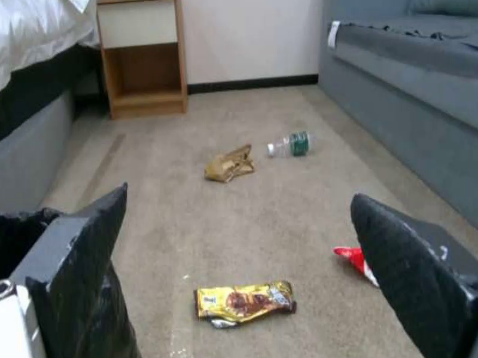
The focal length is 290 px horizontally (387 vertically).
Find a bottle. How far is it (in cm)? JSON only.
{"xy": [297, 144], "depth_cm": 108.4}
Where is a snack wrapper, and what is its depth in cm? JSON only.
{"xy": [228, 306], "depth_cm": 59.2}
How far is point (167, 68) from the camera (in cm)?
170.9
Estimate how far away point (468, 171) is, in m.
0.720
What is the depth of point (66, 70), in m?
1.211
